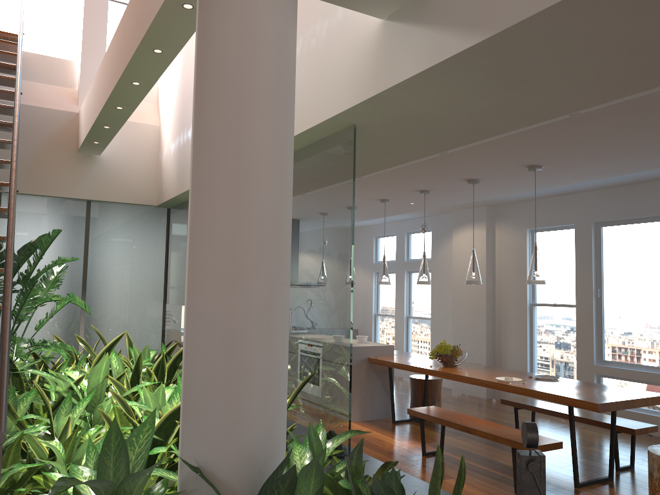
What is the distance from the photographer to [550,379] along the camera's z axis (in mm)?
5007

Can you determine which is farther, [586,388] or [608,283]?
[608,283]

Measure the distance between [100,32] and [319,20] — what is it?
367 centimetres

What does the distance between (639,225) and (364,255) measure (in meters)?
5.45

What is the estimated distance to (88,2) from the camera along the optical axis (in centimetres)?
560

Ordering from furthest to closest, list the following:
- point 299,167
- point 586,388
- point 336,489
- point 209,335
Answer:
point 586,388 > point 299,167 > point 336,489 > point 209,335

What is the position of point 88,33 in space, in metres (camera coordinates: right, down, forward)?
(-2.36, -2.09, 5.59)

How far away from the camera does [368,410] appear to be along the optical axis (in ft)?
21.2

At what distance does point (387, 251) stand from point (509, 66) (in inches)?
335

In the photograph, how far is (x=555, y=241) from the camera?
24.2 ft

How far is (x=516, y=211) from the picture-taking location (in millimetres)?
7821

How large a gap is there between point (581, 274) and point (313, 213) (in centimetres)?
491

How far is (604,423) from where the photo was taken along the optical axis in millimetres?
4834

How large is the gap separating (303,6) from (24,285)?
8.81 ft

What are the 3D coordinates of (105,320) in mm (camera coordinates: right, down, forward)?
(-2181, 704, 5549)

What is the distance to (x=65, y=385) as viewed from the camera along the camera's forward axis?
3401 millimetres

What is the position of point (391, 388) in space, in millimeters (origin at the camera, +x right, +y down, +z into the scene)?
(681, 1559, 6326)

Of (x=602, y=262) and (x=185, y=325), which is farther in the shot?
(x=602, y=262)

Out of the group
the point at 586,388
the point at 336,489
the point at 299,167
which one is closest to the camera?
the point at 336,489

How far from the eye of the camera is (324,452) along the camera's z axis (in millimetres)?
1969

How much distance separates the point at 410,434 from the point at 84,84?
4.76 m

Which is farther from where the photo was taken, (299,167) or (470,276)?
(470,276)

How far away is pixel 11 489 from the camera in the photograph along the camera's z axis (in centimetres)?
249
